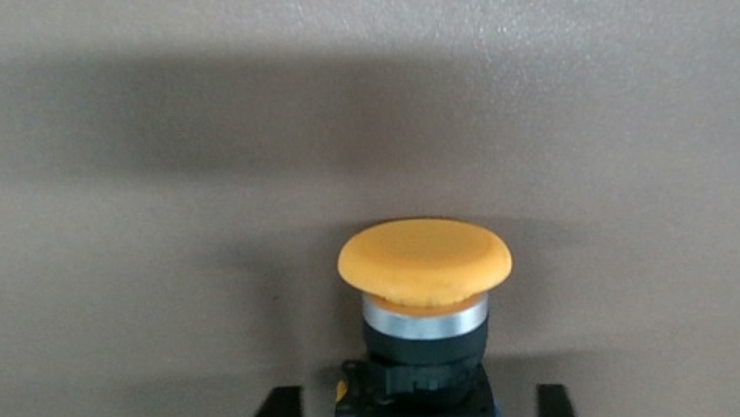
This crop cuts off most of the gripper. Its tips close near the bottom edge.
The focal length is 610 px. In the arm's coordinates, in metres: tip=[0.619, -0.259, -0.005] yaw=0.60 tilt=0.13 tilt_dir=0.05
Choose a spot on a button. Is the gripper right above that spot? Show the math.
Button: at (425, 347)
Going straight down, the gripper lands at: (418, 411)
Gap right in the image ≈ 0.001 m
Gap up in the image ≈ 0.032 m
Image right, in the arm's axes = (cos(yaw), sin(yaw)) = (cos(0.60), sin(0.60)) = (0.825, 0.565)
Image up, in the arm's axes = (-sin(yaw), cos(yaw)) = (-0.565, 0.825)
Move = gap right × image right + gap up × image up = 0.001 × (0.825, 0.565) + 0.032 × (-0.565, 0.825) = (-0.017, 0.027) m
New position = tip + move = (0.619, -0.259) + (-0.017, 0.027) = (0.602, -0.232) m
Length of the move = √((-0.017)² + 0.027²) = 0.032 m
Lined up (within 0.02 m)? 0.032 ≥ 0.02, so no
